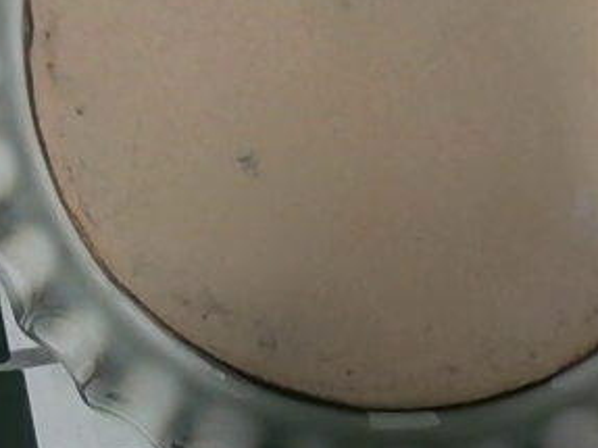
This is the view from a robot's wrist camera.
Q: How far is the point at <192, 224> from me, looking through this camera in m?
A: roughly 0.100 m
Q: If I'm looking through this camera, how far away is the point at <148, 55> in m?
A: roughly 0.101 m
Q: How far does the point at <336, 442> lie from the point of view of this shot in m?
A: roughly 0.098 m
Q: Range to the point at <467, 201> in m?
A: roughly 0.095 m
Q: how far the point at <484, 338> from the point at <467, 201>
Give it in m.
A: roughly 0.016 m
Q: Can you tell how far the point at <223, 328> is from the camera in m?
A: roughly 0.099 m
